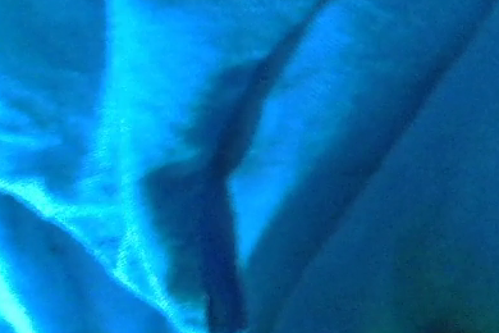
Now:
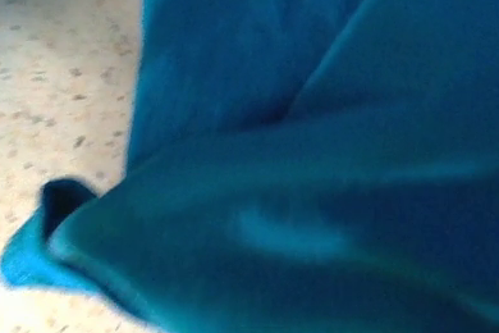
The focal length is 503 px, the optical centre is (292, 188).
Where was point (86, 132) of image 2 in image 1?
out of view
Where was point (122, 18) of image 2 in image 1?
out of view
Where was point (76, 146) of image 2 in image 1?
out of view
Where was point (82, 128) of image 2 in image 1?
out of view
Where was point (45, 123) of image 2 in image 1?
out of view
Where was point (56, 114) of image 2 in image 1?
out of view
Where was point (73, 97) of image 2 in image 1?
out of view
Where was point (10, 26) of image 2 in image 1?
out of view
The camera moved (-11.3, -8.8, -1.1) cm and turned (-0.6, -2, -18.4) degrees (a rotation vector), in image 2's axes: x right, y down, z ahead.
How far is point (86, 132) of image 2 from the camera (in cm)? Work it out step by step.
Match in image 1: out of view, so can't triangulate
Depth by eye ≈ 16.0 cm
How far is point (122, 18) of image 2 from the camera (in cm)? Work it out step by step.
Match in image 1: out of view, so can't triangulate
Depth by eye ≈ 14.9 cm
